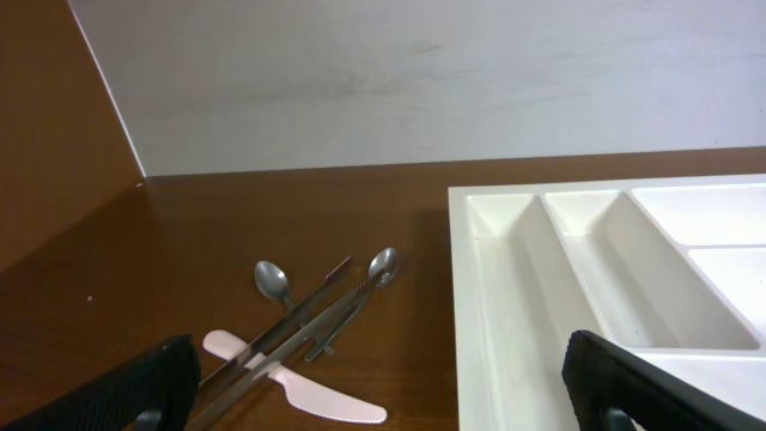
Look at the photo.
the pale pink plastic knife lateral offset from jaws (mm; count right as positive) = -48
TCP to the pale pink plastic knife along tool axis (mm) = 116
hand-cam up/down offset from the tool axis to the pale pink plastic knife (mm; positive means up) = -162
